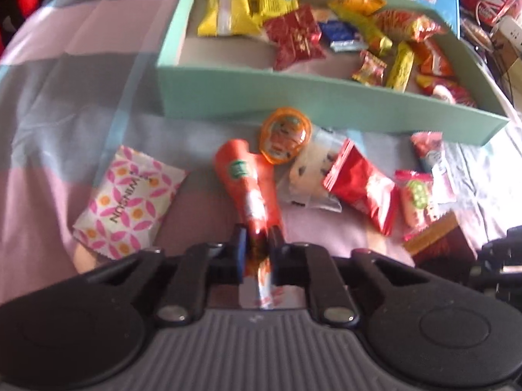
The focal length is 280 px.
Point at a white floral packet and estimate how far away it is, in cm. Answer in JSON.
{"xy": [130, 200], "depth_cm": 18.0}
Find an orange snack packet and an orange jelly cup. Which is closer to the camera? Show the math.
Orange snack packet: pixel (248, 181), depth ≈ 15.8 cm
Orange jelly cup: pixel (285, 137), depth ≈ 21.6 cm
Compare the depths: 15.8 < 21.6
Closer to the camera: orange snack packet
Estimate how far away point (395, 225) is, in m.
0.206
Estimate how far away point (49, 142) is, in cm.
19.8
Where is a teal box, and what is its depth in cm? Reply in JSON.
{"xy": [252, 90], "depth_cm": 20.6}
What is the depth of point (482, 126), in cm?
24.1
